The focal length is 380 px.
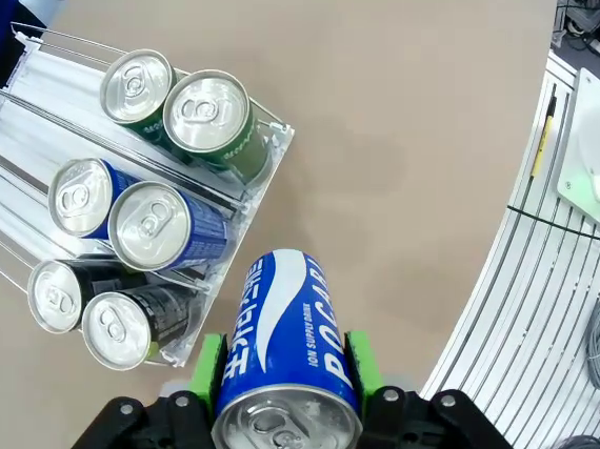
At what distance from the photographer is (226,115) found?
21.1 cm

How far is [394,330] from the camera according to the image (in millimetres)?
338

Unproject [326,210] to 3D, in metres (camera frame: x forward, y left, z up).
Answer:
(0.347, -0.025, 0.013)

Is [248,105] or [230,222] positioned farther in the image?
[230,222]

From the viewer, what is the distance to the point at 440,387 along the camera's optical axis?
46.3 cm

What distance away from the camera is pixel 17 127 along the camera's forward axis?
14.02 inches

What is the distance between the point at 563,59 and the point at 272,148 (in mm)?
1635

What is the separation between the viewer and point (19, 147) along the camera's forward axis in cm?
35.4

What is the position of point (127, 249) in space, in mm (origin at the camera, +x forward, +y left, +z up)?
(204, 100, -14)

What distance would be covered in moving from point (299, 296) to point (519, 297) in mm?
447

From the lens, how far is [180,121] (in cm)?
21.0

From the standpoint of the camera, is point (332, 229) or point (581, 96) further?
point (581, 96)

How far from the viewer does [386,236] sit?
0.345 m

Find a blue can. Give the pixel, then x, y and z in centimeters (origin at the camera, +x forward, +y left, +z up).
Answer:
[283, 335], at (12.7, 0.5, -3.8)

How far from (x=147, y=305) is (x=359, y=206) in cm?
20.6

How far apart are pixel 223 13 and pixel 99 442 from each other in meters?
0.406

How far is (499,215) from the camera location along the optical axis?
34.4 centimetres

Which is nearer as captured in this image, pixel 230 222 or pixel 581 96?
pixel 230 222

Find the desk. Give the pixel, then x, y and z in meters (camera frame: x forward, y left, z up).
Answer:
(403, 135), at (0.351, -0.100, 0.087)
